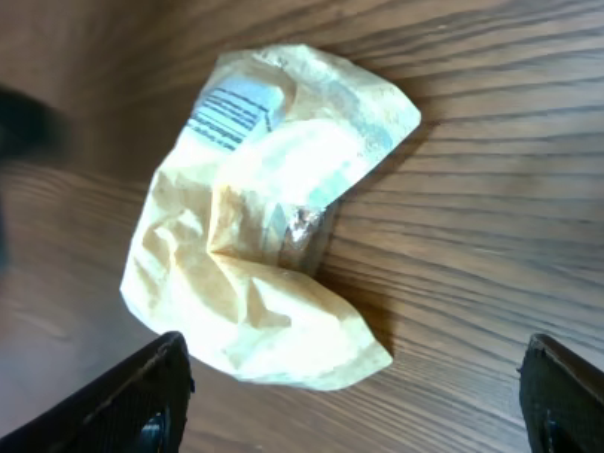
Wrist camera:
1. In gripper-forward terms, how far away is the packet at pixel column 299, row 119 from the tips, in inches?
Something like 4.7 in.
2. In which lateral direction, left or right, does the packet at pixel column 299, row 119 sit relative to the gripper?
That's left.
